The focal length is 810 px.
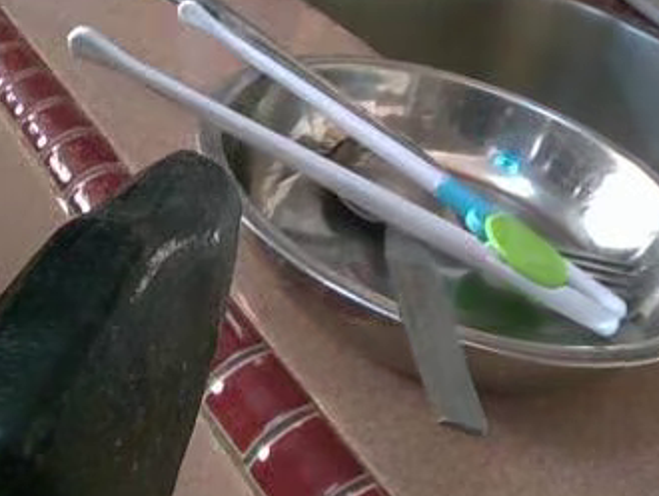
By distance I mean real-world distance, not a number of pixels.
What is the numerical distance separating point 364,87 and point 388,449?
134mm

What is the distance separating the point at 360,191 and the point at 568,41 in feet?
1.598

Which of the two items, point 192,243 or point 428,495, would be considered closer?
point 192,243

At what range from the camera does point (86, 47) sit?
18.9 centimetres

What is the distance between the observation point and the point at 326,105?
23.2 centimetres

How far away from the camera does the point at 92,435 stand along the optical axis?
6.8cm

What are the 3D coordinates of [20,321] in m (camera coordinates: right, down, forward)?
(-0.024, 0.005, 0.068)

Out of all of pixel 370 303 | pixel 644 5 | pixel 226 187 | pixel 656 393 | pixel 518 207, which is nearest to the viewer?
pixel 226 187

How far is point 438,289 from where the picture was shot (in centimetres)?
16.9

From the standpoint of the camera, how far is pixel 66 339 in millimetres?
66

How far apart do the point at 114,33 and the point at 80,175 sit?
0.327 ft

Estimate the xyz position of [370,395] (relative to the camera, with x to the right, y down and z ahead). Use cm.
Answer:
(0.9, 3.1, 17.8)

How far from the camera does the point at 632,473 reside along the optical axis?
0.590 feet

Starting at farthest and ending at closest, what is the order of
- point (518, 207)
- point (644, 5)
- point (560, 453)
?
1. point (644, 5)
2. point (518, 207)
3. point (560, 453)

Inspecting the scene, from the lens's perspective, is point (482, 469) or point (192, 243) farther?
point (482, 469)

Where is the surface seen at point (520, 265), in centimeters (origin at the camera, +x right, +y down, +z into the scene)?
(5.1, 0.5, 21.2)

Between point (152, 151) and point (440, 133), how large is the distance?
0.094m

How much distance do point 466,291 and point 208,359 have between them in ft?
0.412

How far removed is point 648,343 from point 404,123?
0.125 m

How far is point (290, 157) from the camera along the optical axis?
19.7 centimetres

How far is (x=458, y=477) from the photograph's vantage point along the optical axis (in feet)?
0.548

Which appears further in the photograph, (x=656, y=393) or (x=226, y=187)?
(x=656, y=393)

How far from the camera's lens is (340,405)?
0.175 metres
